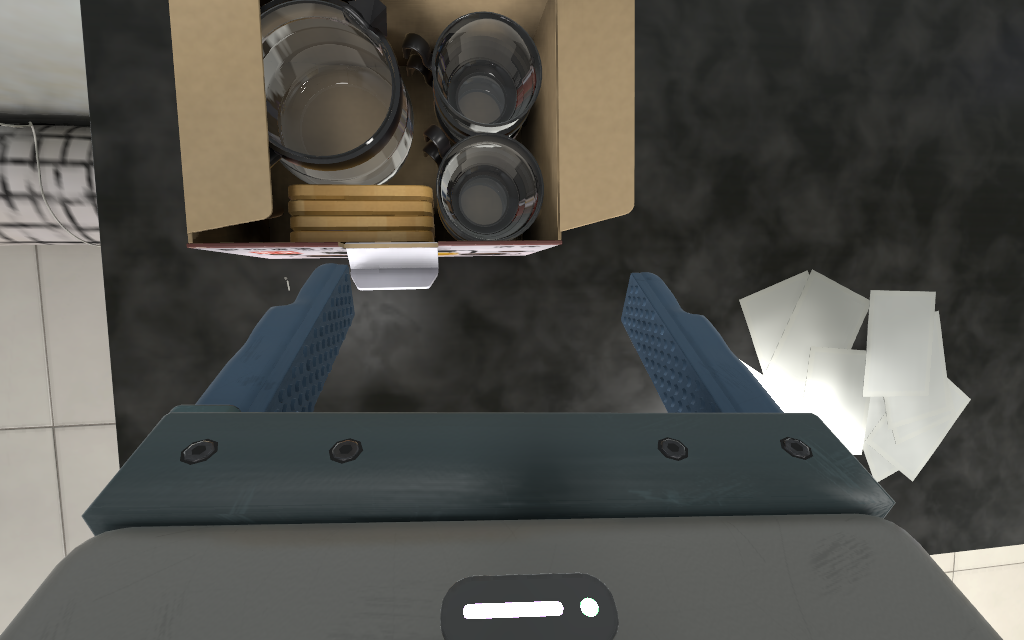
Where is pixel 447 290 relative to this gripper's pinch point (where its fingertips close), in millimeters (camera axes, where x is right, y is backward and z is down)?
(-47, -225, -15)

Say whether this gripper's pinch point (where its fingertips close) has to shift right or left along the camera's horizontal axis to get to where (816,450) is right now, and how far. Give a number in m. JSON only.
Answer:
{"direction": "right", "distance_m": 0.056}

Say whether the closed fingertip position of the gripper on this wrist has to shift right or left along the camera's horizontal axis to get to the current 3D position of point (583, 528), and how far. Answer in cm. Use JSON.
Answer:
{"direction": "right", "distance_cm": 1.6}

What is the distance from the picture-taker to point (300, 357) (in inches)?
4.43

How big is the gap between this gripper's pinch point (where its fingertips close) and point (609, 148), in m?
0.145

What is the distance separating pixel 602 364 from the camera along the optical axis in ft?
1.360

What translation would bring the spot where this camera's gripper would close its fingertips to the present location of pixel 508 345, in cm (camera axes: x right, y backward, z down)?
(0.4, -23.7, 3.2)

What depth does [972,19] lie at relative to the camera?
0.442 meters

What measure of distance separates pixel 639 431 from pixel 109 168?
438 millimetres

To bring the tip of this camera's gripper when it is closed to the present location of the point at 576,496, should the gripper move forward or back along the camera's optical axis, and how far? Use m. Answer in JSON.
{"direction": "back", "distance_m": 0.099}

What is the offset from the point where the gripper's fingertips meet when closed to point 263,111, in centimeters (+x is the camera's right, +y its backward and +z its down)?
(-12.5, -8.2, -10.2)

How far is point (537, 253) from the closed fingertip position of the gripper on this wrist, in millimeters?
240

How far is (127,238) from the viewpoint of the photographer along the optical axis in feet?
1.146

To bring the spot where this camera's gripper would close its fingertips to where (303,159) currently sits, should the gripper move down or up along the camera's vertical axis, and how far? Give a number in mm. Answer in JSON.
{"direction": "up", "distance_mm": 84}

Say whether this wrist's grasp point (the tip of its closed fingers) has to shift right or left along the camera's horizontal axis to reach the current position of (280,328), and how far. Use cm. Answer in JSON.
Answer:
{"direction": "left", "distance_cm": 5.2}

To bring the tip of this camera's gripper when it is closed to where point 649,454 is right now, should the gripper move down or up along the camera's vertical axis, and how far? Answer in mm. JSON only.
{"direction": "down", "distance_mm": 30}

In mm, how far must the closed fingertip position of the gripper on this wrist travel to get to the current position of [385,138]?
168

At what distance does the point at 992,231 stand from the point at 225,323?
72.3 centimetres

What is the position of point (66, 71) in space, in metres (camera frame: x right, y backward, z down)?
(-0.657, -0.680, -0.366)

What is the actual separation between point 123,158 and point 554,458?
42.8 cm
